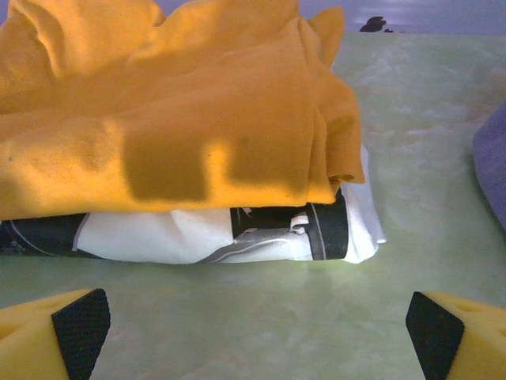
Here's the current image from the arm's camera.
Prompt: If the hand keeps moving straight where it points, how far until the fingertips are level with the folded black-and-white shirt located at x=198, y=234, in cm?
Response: 5.6 cm

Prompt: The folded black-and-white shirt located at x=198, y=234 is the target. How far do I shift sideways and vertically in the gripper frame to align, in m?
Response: Left by 0.030 m, down by 0.024 m

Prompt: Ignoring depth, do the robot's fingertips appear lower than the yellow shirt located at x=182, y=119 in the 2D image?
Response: Yes

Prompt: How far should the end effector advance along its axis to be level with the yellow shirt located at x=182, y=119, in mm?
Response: 63 mm

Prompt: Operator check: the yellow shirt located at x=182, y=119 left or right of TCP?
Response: Left

